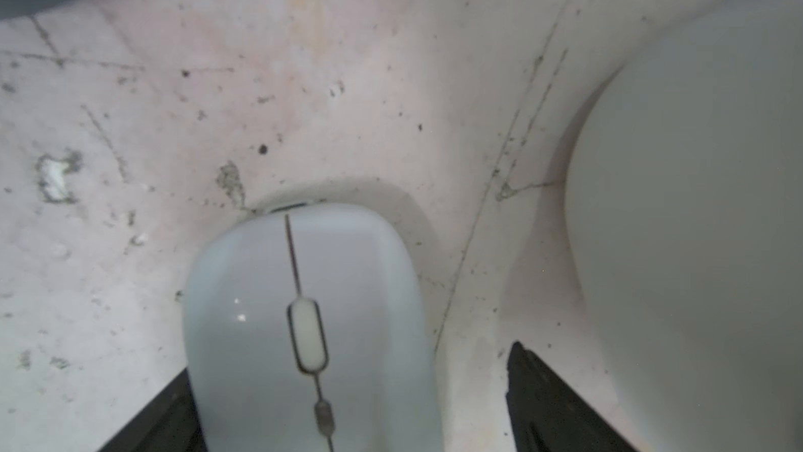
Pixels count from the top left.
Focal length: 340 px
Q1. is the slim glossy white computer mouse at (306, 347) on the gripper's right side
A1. no

